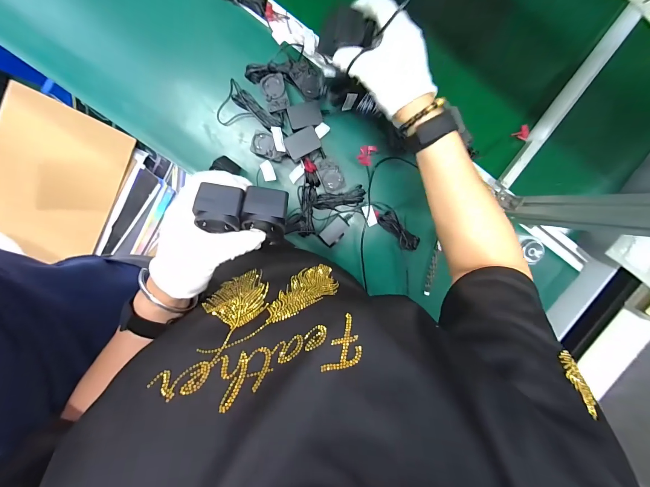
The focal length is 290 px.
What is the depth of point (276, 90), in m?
0.50
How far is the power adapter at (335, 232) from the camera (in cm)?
55.2
